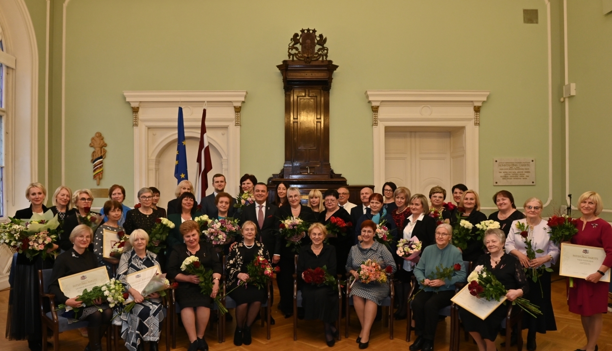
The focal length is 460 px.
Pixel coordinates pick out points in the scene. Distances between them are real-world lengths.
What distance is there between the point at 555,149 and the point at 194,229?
723cm

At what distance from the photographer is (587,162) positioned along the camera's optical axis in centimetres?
813

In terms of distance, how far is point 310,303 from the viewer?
15.5 feet

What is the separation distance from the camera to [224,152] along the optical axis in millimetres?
8664

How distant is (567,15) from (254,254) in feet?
24.4

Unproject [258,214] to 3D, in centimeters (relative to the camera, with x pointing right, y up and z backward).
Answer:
(-57, -47, -554)

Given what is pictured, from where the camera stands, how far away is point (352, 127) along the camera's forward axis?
864 centimetres

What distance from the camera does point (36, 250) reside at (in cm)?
433

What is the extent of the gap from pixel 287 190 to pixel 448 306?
223 cm

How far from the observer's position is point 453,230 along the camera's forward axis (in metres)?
4.94

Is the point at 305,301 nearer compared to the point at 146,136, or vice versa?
the point at 305,301

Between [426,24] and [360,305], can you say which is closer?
[360,305]

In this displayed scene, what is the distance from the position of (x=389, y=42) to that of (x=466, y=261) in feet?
16.8

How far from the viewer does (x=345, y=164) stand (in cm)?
864

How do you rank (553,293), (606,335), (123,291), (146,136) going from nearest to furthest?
(123,291) → (606,335) → (553,293) → (146,136)

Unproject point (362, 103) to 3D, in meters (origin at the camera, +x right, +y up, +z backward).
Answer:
(1.07, 1.36, -8.65)

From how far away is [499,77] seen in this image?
28.5 ft

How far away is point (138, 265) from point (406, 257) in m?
2.70

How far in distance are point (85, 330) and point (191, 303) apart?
1.33 metres

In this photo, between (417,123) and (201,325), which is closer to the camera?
(201,325)

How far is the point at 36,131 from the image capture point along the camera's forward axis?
787cm

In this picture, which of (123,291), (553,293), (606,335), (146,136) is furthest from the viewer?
(146,136)

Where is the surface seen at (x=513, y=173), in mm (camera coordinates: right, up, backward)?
(3914, 42, -8719)
